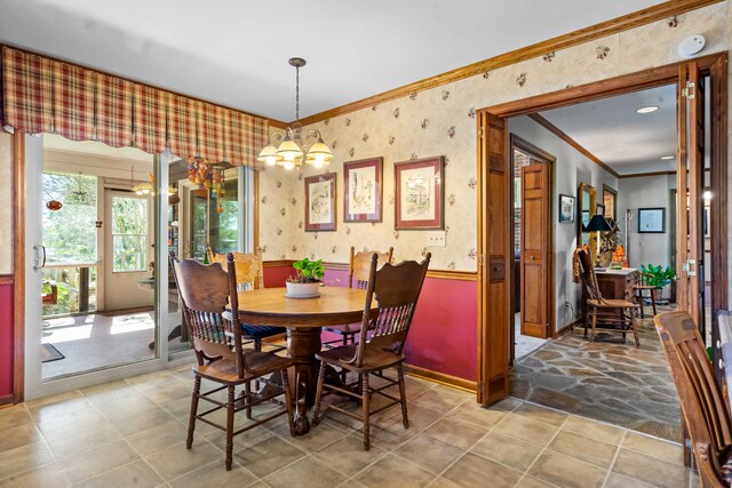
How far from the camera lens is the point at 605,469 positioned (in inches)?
82.0

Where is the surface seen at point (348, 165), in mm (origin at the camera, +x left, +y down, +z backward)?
(180, -801, -4102)

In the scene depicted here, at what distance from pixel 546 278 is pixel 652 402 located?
6.29 ft

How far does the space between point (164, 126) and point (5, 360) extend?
2125 mm

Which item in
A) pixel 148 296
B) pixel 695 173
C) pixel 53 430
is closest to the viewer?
pixel 695 173

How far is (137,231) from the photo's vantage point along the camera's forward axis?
260 inches

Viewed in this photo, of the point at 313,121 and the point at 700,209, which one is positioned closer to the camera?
the point at 700,209

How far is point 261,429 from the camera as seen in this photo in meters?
2.51

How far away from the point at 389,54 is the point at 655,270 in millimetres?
6475

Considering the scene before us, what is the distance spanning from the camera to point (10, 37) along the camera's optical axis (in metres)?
2.65

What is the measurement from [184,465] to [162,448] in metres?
0.27

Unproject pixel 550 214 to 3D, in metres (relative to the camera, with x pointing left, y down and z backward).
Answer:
(-2.17, -0.35, -4.74)

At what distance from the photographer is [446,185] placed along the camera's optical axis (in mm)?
3332

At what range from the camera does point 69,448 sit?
2.26 metres

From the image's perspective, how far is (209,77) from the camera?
329 cm

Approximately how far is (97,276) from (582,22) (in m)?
6.73

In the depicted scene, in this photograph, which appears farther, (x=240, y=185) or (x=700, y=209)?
(x=240, y=185)

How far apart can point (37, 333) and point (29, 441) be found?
94cm

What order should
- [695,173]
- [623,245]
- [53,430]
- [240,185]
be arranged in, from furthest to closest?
[623,245] > [240,185] > [53,430] > [695,173]

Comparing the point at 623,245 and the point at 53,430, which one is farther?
the point at 623,245

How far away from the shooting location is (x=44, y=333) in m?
4.81

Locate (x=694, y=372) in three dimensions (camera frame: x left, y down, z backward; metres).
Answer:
(-1.03, 0.40, -1.26)

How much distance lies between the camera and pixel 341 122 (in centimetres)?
417
